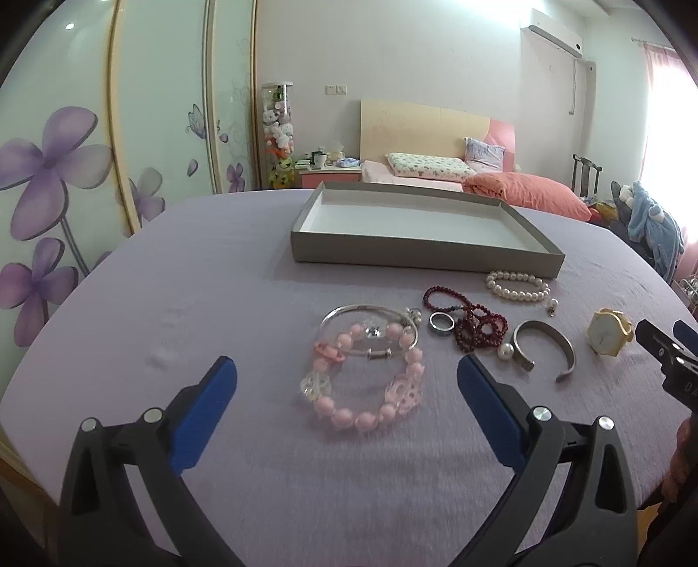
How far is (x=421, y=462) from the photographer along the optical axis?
0.12m

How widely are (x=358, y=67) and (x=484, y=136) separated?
126.0cm

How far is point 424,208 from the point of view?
42.2 cm

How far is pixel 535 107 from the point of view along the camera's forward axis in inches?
68.70

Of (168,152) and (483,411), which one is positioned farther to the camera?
(168,152)

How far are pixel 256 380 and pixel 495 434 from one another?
0.472 feet

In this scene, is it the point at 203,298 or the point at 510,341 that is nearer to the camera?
the point at 510,341

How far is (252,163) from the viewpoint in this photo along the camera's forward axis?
1.96m

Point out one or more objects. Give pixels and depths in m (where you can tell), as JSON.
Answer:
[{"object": "yellow watch", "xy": [609, 334]}, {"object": "empty grey tray", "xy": [419, 260], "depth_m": 0.267}, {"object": "ring", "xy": [442, 323]}, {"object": "pearl bracelet", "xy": [519, 286]}, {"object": "silver bangle", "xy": [371, 325]}, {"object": "silver cuff", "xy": [545, 349], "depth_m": 0.180}]

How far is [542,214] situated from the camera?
1.632 feet

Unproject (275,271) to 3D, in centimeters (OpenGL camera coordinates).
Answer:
(-7.4, 1.4, -26.8)

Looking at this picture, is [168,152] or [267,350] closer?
[267,350]

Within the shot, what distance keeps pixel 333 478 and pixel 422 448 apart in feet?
0.17

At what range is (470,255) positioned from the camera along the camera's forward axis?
0.26 metres

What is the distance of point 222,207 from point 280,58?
209.5cm

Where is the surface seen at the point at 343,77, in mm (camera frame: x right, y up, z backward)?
(-32, 1701, -1716)

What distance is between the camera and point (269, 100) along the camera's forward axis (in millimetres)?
1668

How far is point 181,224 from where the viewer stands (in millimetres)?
380
